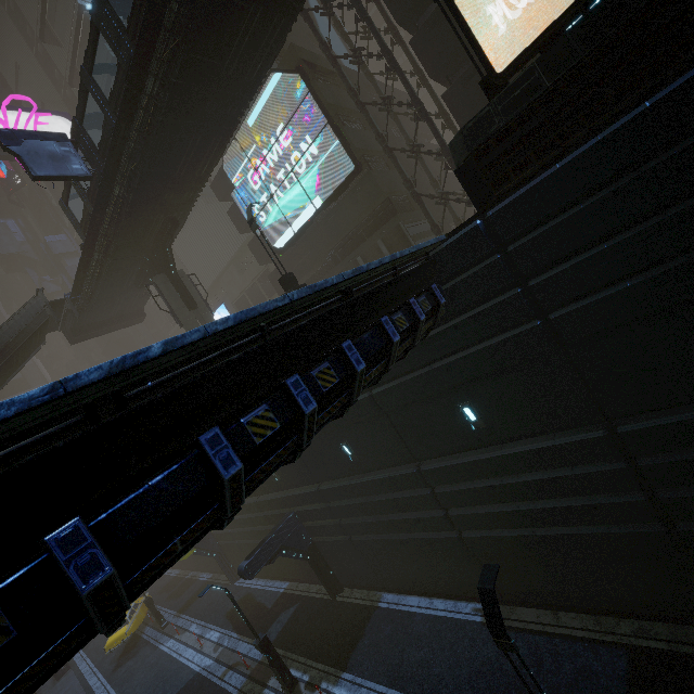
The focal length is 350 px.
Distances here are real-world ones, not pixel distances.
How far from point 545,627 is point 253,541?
17454 millimetres

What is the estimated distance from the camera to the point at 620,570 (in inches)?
385

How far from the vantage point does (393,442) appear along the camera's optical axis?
12.7m

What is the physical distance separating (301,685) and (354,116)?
3039 cm

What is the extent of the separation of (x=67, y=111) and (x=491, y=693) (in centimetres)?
6392

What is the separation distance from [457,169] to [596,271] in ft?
12.9

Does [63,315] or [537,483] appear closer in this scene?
[537,483]

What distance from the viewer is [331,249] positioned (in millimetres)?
25234

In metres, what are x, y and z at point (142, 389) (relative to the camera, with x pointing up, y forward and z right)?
(-0.42, 3.37, -1.99)

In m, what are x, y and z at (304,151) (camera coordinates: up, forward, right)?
(12.26, 21.73, -2.68)

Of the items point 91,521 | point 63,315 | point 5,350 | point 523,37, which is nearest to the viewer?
point 91,521

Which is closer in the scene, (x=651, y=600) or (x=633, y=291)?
(x=633, y=291)

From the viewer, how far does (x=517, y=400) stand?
377 inches

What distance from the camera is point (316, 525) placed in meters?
17.5

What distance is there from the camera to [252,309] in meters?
3.98

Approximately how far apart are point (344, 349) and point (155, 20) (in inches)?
573

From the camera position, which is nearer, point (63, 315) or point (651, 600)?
point (651, 600)

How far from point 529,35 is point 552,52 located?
10490 mm

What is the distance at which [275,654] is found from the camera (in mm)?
14414

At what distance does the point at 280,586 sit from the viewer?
72.3 ft

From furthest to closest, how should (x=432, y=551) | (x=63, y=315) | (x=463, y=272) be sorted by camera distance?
(x=63, y=315) > (x=432, y=551) > (x=463, y=272)

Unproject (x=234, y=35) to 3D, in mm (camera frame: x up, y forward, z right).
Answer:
(11876, 13219, -4275)

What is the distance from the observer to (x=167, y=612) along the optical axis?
2806cm
